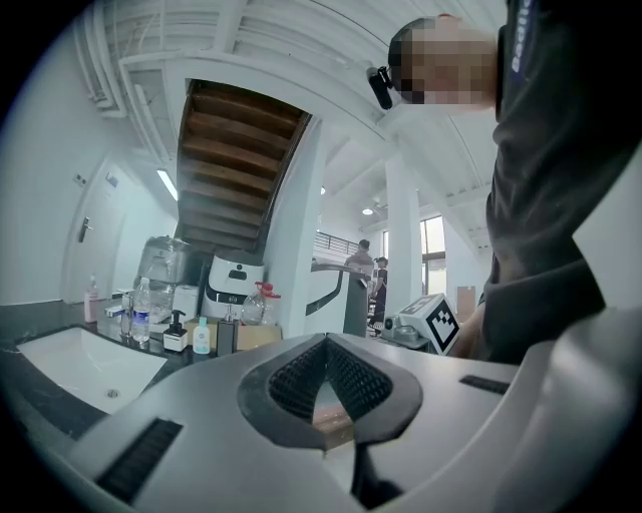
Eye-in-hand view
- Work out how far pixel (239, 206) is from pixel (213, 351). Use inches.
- About 78.6 in, straight-line.
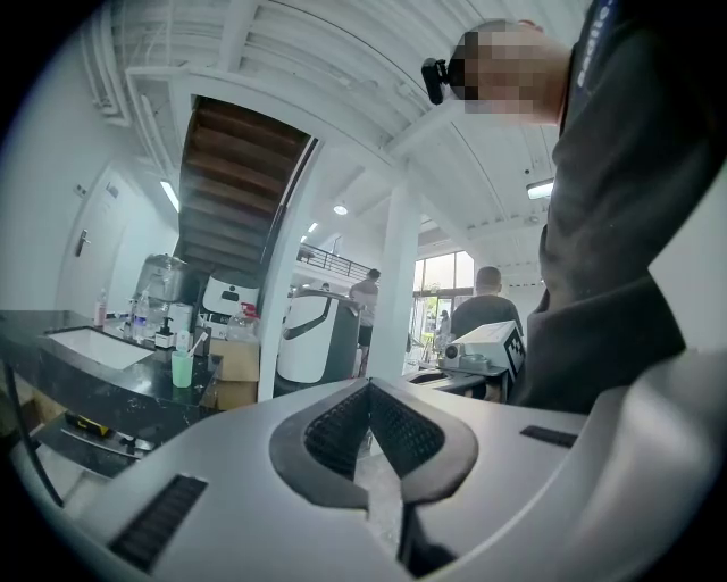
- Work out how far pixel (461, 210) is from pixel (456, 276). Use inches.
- About 180.3 in, straight-line.
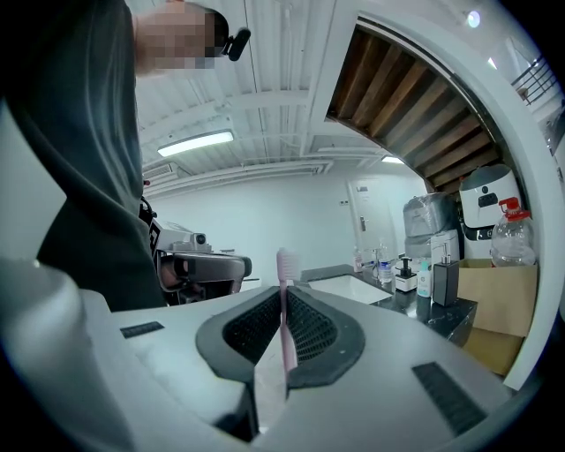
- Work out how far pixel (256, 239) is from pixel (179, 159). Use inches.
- About 89.8 in, straight-line.
